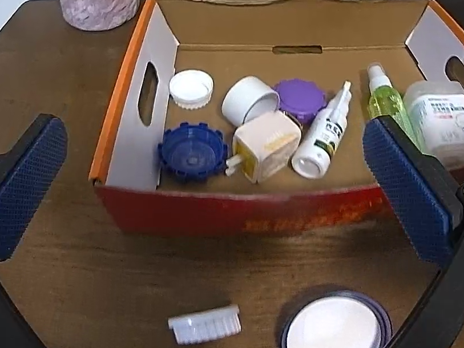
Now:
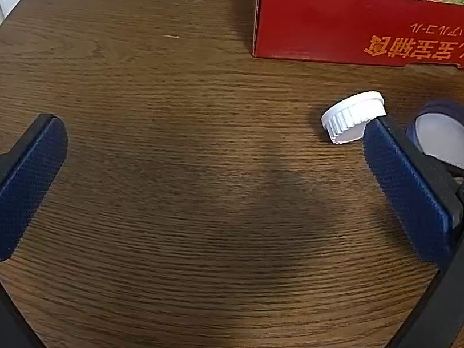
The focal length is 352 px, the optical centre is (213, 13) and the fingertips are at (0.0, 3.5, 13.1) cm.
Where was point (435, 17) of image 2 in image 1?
[329, 203]
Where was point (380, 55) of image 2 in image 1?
[264, 230]
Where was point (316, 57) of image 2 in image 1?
[185, 235]
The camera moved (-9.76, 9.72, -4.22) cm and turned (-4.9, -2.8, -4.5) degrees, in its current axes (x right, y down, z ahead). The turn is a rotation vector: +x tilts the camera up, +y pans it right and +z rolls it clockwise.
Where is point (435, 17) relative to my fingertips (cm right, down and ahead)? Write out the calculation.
Match in image 1: (329, 203)
Lens distortion: too large to triangulate
Depth by eye ≈ 22.4 cm
Right of the camera ≈ 16.4 cm
Down from the camera ≈ 0.3 cm
From the fingertips = (right, down, depth) − fingertips = (16.4, 0.3, 22.4) − (0.0, 3.5, 13.1) = (16.4, -3.2, 9.3) cm
If I closed now, would that point be between the fingertips? no
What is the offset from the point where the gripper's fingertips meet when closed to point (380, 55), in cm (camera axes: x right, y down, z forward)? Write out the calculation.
Match in image 1: (264, 230)
Lens distortion: too large to triangulate
Depth by eye ≈ 25.3 cm
Right of the camera ≈ 13.1 cm
Down from the camera ≈ 3.3 cm
From the fingertips = (right, down, depth) − fingertips = (13.1, 3.3, 25.3) − (0.0, 3.5, 13.1) = (13.1, -0.2, 12.2) cm
If I closed now, would that point be between the fingertips? no
